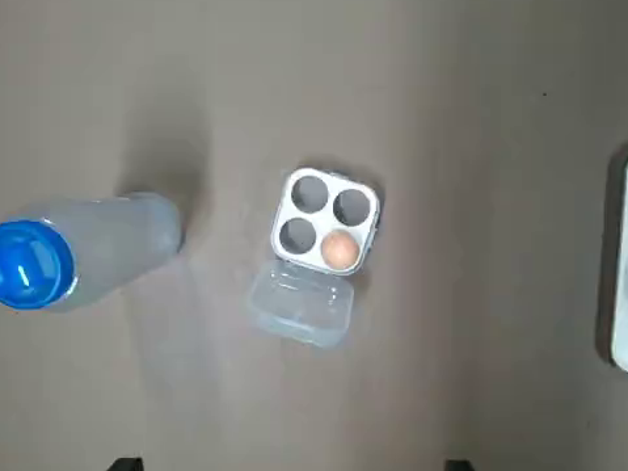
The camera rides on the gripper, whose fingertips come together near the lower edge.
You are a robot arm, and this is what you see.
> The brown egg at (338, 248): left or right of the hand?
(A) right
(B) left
(A)
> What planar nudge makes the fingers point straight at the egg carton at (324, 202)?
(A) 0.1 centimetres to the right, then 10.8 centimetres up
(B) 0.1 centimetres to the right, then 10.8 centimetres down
(A)
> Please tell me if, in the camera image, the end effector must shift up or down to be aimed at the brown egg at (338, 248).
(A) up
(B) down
(A)
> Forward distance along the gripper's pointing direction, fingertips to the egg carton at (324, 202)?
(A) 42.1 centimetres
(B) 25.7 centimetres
(A)
